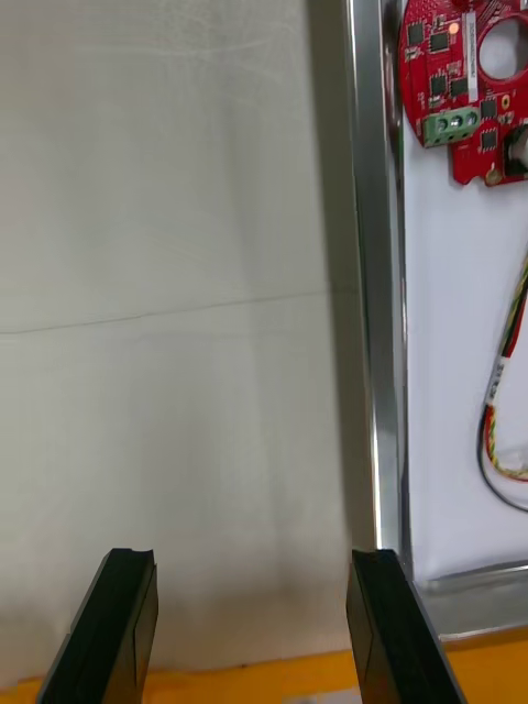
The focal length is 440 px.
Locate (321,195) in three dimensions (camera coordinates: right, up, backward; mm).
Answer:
(27, 62, -173)

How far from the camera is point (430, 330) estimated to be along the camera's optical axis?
0.193 meters

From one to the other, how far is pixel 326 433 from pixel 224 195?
11.6 centimetres

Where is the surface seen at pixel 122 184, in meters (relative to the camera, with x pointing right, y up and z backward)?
(-0.050, 0.064, -0.165)

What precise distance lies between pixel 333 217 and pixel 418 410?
0.322 ft

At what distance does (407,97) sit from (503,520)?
207 mm

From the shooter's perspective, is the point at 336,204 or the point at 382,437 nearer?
the point at 336,204

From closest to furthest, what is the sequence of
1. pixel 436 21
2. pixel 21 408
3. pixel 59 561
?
pixel 436 21
pixel 21 408
pixel 59 561

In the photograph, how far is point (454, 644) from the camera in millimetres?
237

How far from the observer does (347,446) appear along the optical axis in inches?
8.19

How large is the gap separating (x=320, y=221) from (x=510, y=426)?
0.444 ft

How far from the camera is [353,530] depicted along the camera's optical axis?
222 millimetres

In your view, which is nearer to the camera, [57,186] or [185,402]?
[57,186]

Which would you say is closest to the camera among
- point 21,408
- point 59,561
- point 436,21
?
point 436,21

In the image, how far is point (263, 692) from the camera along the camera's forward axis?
235 mm

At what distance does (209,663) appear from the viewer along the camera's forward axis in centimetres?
24.7

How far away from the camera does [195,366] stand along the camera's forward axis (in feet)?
0.620

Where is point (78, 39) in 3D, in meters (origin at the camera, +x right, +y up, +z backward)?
(-0.062, 0.109, -0.150)

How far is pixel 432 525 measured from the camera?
0.224 m

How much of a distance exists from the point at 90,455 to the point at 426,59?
8.30 inches

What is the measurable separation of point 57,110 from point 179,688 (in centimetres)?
29.3

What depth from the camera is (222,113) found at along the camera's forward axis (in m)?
0.160
